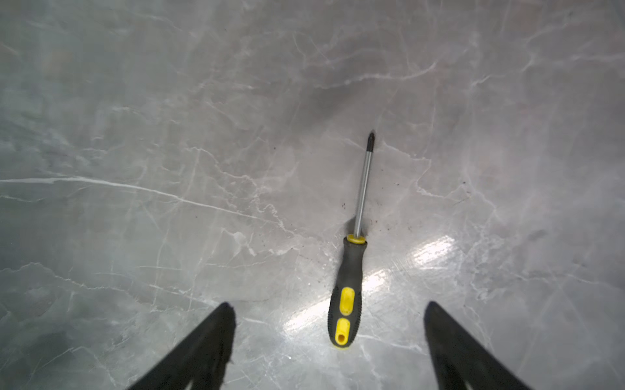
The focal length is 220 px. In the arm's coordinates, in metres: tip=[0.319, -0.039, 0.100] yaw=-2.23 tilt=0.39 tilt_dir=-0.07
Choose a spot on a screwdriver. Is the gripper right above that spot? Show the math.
Screwdriver: pixel (346, 301)
Where the gripper would land: (345, 245)
Offset right in the image: about 0.002 m
Offset up in the image: about -0.037 m
Image right, in the arm's axes = (cos(yaw), sin(yaw)) = (cos(-2.23), sin(-2.23)) = (-0.612, -0.790)
Image up, in the arm's axes = (-sin(yaw), cos(yaw)) = (0.790, -0.612)
Move = offset right * image right + offset up * image up = 0.002 * (-0.612, -0.790) + (-0.037) * (0.790, -0.612) = (-0.030, 0.021) m
Target = tip + move = (0.319, -0.039) + (-0.030, 0.021) = (0.289, -0.018) m
Length of the move = sqrt((-0.030)^2 + 0.021^2) = 0.037 m
Lined up (within 0.02 m)? 0.037 >= 0.02, so no
